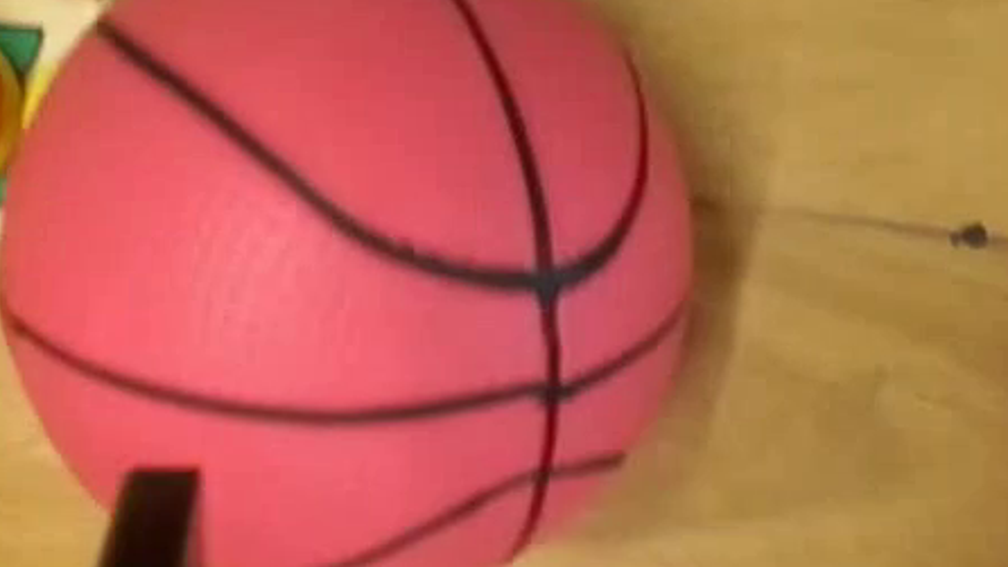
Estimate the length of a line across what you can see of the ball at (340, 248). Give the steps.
True size ~ 11.8 cm
Endpoints: (65, 57), (634, 451)
Size in pixels = sqrt((634 - 65)**2 + (451 - 57)**2) = 692 px
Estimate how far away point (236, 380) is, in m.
0.258
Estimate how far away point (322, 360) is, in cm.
25.6
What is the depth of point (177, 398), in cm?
26.2
